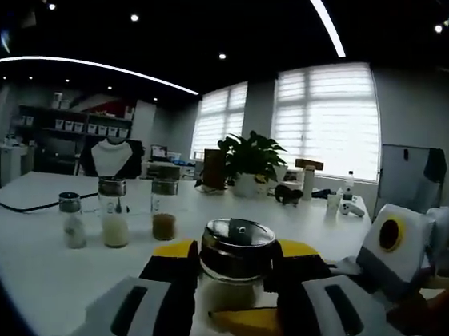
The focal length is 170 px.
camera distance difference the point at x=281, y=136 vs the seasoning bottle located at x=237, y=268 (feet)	8.0
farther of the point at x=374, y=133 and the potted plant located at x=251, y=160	point at x=374, y=133
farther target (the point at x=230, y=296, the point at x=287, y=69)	point at x=287, y=69
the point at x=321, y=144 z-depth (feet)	6.7
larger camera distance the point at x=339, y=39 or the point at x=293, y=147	point at x=293, y=147
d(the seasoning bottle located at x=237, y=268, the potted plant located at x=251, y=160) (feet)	2.7
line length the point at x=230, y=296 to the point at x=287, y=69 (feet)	10.3
